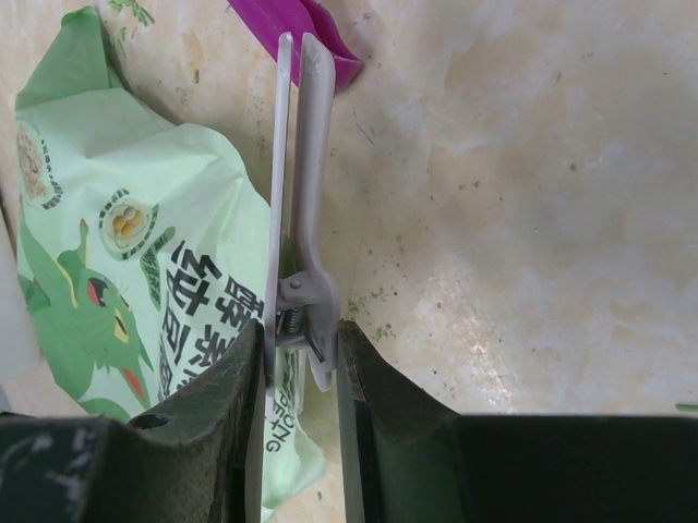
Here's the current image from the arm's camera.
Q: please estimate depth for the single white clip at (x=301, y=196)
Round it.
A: It's roughly 14 centimetres from the lens.
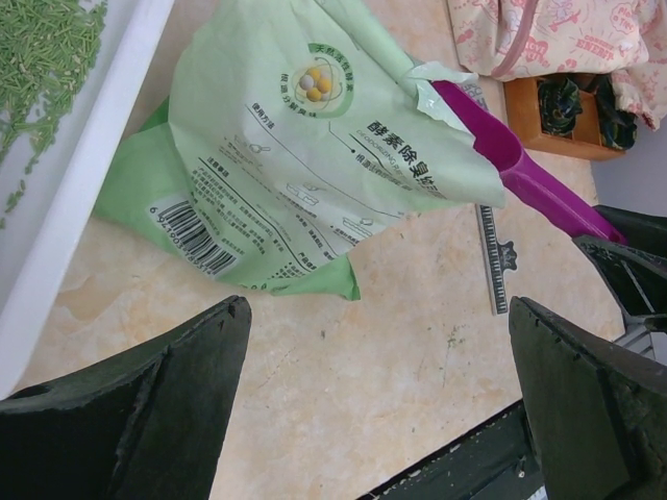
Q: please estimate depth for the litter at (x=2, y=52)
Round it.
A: It's roughly 33 centimetres from the lens.
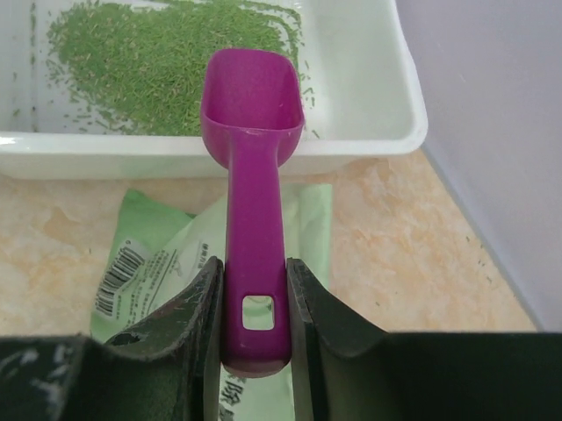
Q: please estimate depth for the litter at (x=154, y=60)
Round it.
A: It's roughly 43 centimetres from the lens.
